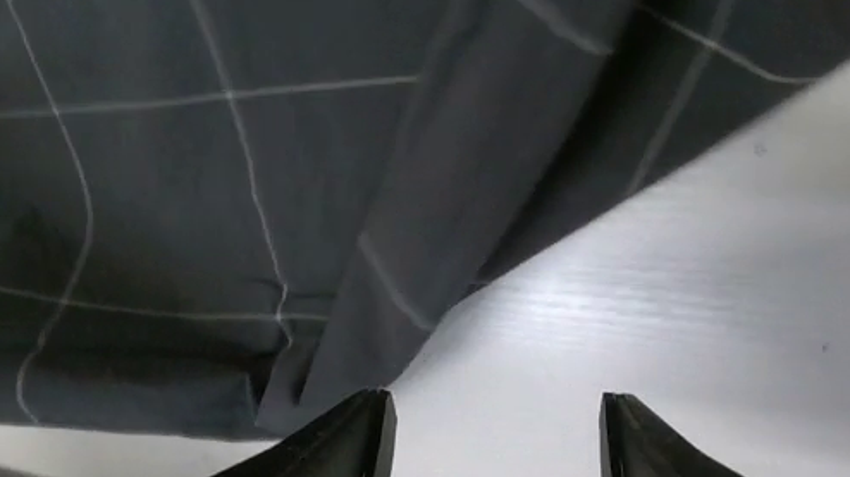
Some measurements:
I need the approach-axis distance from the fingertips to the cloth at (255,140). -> ~12.3 cm
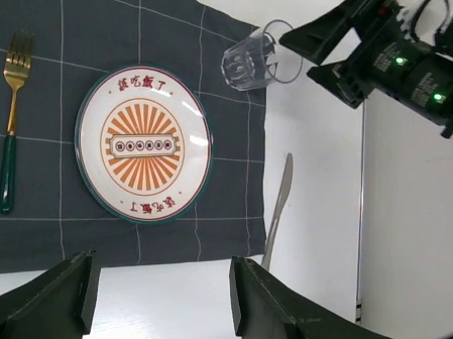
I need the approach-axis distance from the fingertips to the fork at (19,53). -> ~31.8 cm
